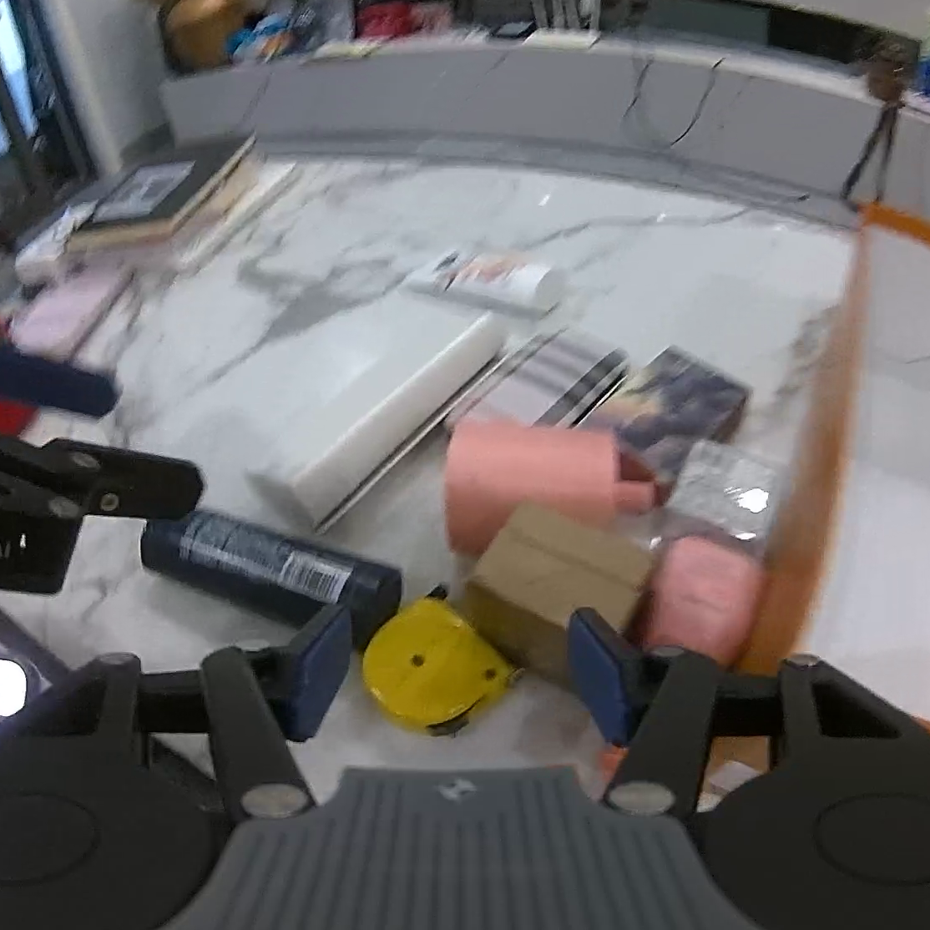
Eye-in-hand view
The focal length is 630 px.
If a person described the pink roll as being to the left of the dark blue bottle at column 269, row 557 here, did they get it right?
no
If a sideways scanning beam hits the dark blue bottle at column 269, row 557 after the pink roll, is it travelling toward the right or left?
left
